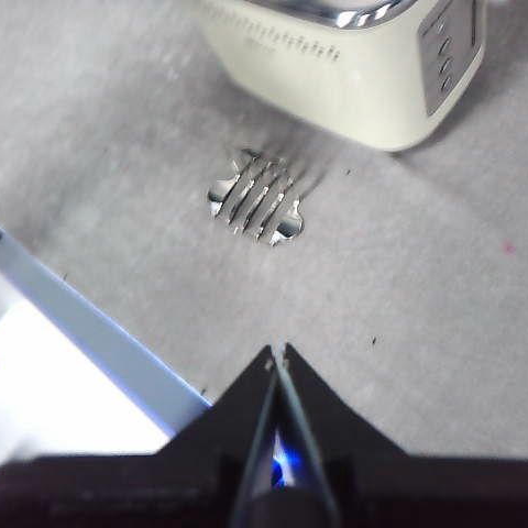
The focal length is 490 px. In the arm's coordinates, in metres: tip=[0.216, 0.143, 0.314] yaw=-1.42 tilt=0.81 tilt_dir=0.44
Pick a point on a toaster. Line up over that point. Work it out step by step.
Toaster: pixel (375, 70)
Where the gripper would land: (384, 444)
Offset right in the image ≈ 0.024 m
Offset up in the image ≈ 0.237 m
Image right, in the arm's axes = (cos(yaw), sin(yaw)) = (cos(-1.42), sin(-1.42)) = (0.150, -0.989)
Image up, in the arm's axes = (-sin(yaw), cos(yaw)) = (0.989, 0.150)
Move = offset right · image right + offset up · image up = 0.024 · (0.150, -0.989) + 0.237 · (0.989, 0.150) = (0.238, 0.012) m
Goal = tip + move = (0.216, 0.143) + (0.238, 0.012) = (0.454, 0.155) m
Distance to move = √(0.238² + 0.012²) = 0.238 m
Lined up already (within 0.02 m)? 0.238 ≥ 0.02, so no
